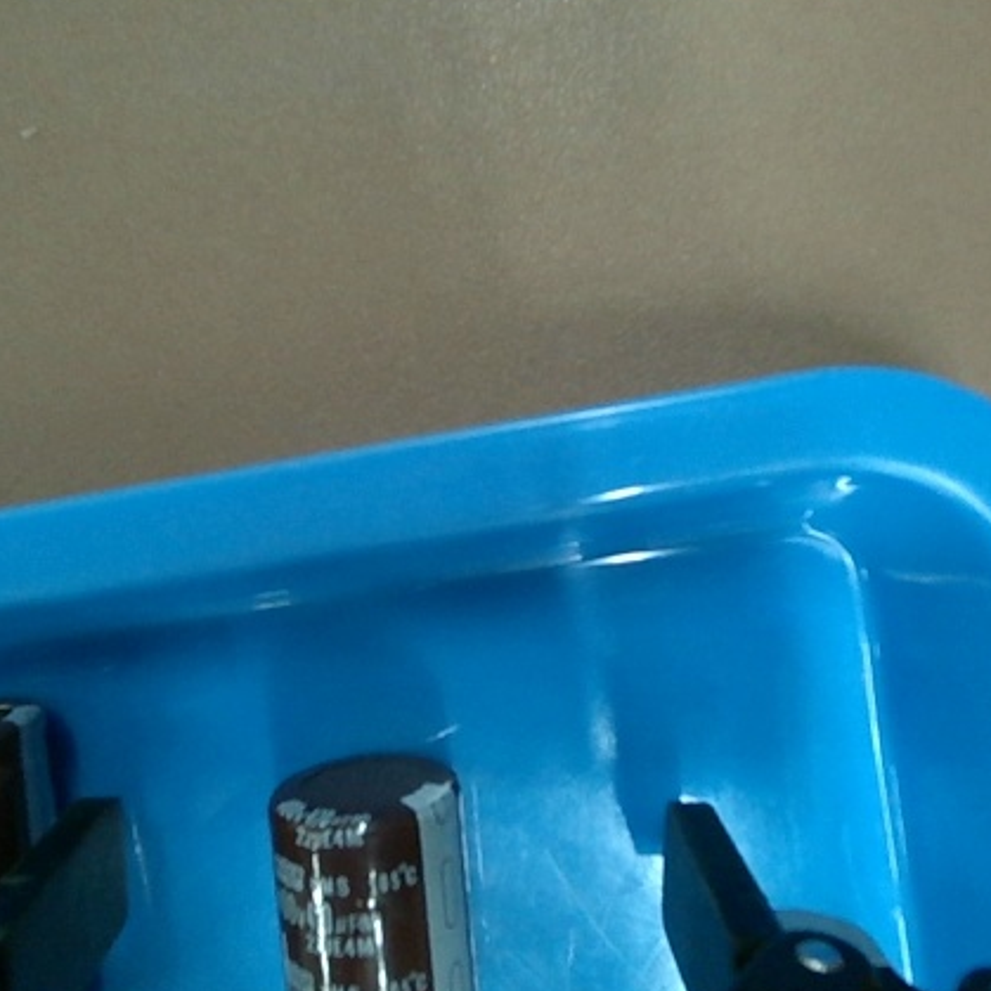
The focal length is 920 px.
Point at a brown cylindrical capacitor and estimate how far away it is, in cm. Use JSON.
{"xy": [363, 826], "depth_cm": 13.0}
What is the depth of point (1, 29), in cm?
15.3
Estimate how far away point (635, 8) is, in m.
0.147
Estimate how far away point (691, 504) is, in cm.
13.0
